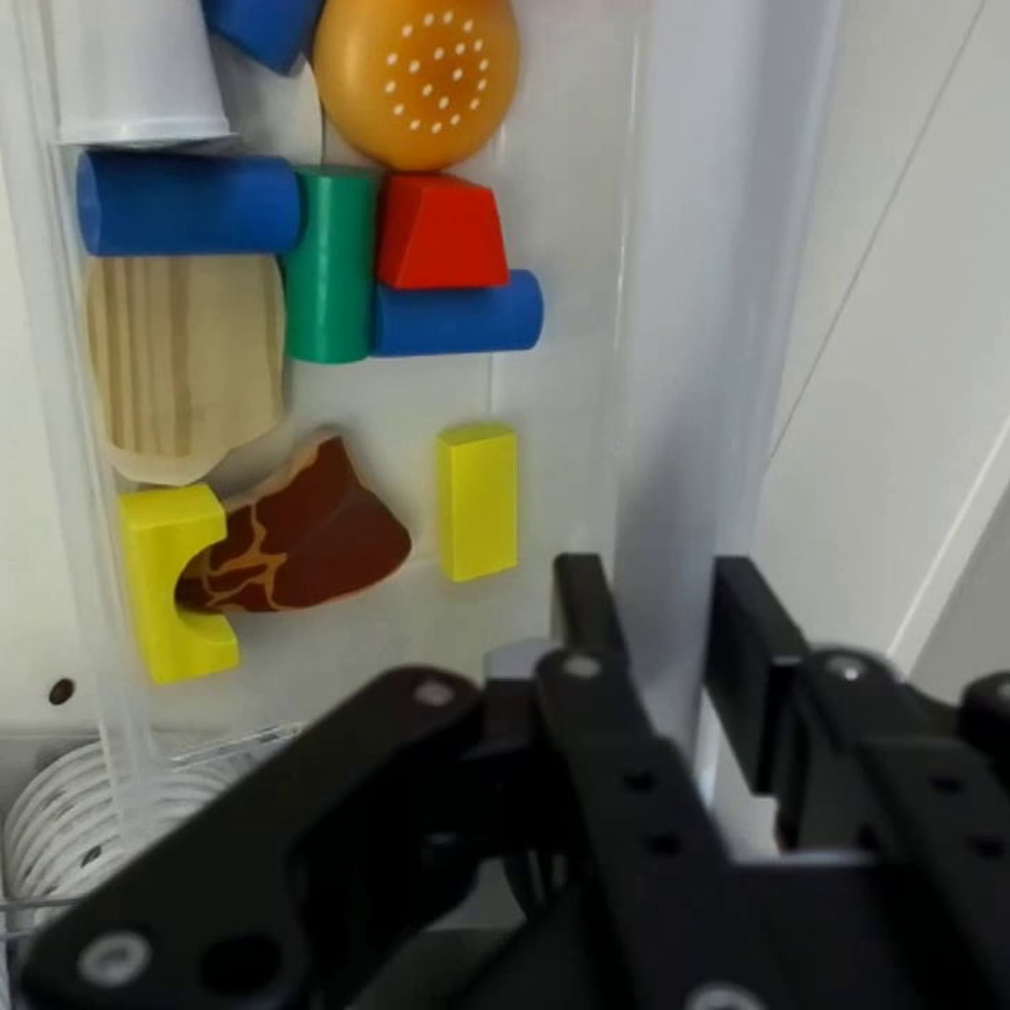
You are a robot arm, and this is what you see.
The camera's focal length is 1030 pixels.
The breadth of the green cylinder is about 2.8 centimeters.
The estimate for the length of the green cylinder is 6.0 centimeters.
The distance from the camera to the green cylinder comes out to 31.5 centimeters.
